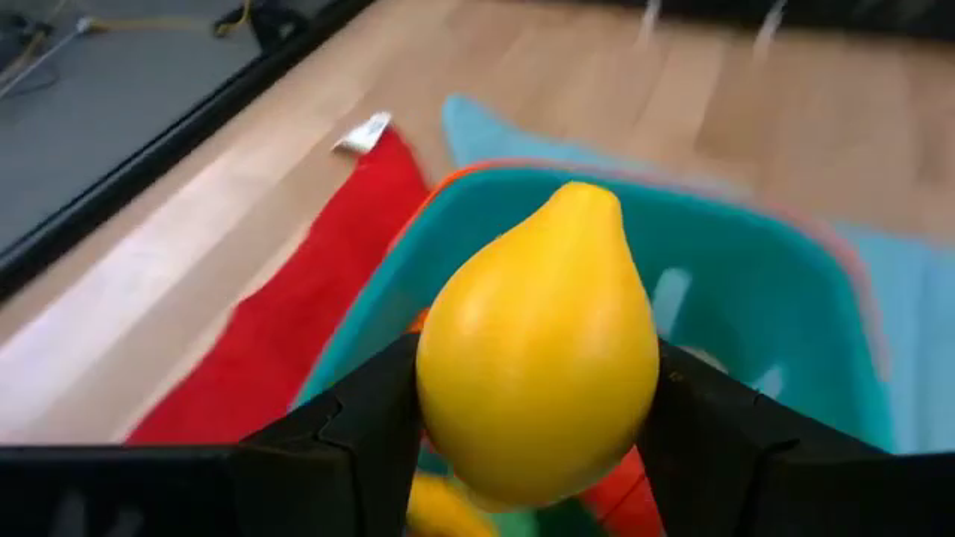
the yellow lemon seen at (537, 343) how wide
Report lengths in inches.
about 1.6 inches
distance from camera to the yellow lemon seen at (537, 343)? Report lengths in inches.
about 2.8 inches
